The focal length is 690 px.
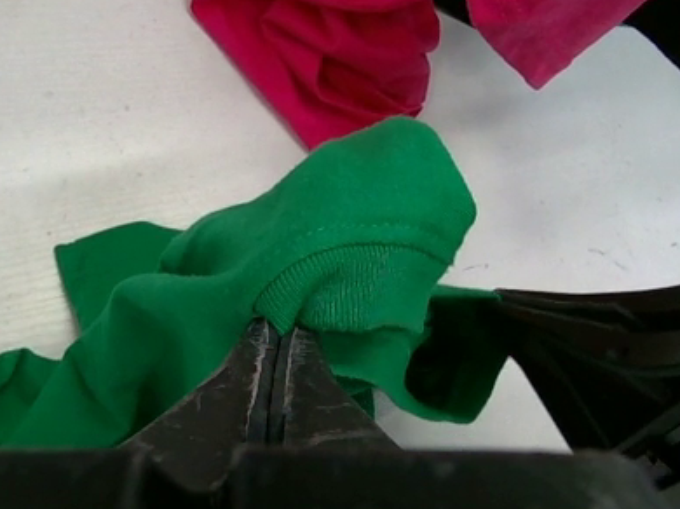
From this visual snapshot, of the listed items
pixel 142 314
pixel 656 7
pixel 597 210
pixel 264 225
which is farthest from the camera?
pixel 597 210

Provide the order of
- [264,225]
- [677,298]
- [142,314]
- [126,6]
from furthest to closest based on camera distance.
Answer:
[126,6]
[677,298]
[142,314]
[264,225]

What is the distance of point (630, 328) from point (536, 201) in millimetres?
254

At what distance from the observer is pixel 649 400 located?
0.233 meters

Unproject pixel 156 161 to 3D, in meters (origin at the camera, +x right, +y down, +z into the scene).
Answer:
(-0.101, -0.051, 0.373)

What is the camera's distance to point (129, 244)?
13.73 inches

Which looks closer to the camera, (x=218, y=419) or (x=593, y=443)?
(x=218, y=419)

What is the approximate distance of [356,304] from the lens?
13.6 cm

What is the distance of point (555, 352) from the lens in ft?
0.883

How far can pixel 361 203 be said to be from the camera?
0.473 ft

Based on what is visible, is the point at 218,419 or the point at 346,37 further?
the point at 346,37

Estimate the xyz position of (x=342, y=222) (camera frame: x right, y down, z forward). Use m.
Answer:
(0.000, -0.007, 0.141)

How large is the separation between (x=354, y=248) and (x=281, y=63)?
11.70 inches

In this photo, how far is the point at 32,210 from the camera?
33.8cm

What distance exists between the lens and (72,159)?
0.353m

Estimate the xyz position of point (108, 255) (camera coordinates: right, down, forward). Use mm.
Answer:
(-118, 0, 344)

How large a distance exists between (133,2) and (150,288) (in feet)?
0.904

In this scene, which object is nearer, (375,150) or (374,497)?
(374,497)

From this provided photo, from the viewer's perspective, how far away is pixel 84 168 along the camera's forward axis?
1.164 feet

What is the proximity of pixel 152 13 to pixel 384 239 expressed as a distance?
0.310 metres

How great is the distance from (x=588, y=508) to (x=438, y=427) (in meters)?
0.394

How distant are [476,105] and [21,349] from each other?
13.29 inches

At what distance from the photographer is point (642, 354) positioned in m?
0.228
